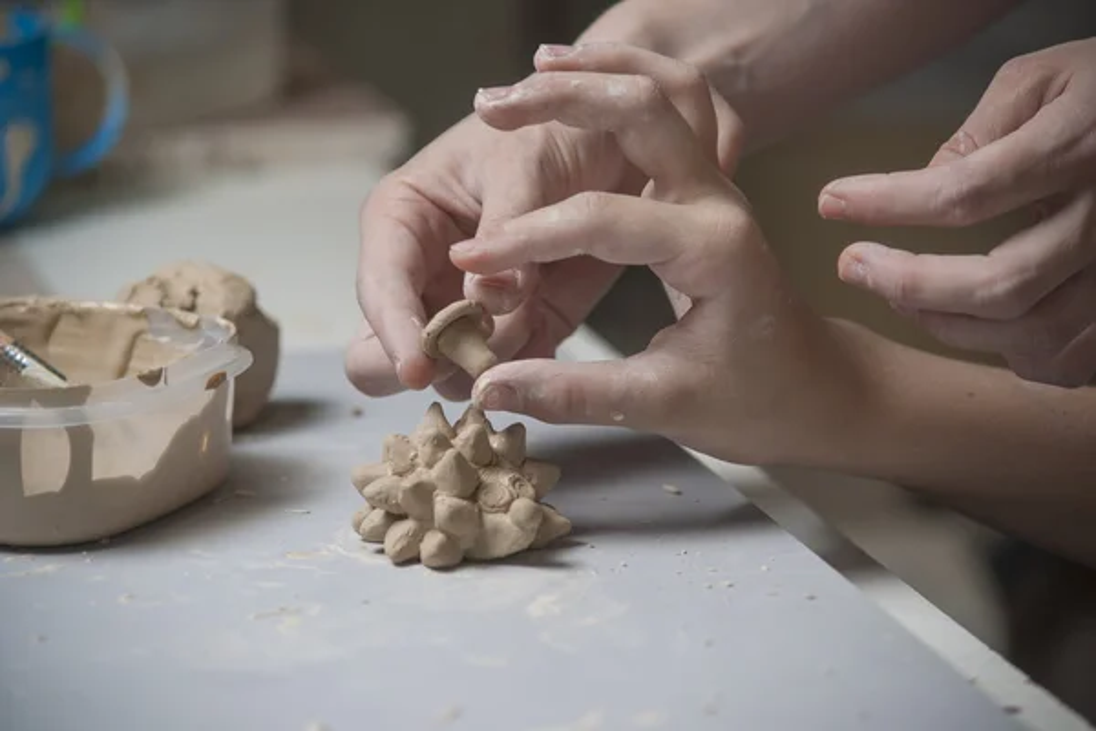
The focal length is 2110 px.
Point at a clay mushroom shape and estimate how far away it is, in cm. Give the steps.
Position in the image: (461, 337)
Edges: (435, 315), (494, 366)
Apparent span = √((494 − 435)² + (366 − 315)²) = 78 px
Physical span ≈ 2.4 cm
Distance from the camera = focal length × physical span / apparent span = 2110 × 2.4 / 78 = 64.9 cm
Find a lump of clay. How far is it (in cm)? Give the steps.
Position in the image: (457, 494)
Edges: (362, 494), (554, 485)
Apparent span = √((554 − 362)² + (494 − 485)²) = 192 px
Physical span ≈ 5.7 cm
Distance from the camera = focal length × physical span / apparent span = 2110 × 5.7 / 192 = 62.6 cm
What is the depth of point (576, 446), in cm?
71.4
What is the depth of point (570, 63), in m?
0.63
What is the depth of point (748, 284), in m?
0.62
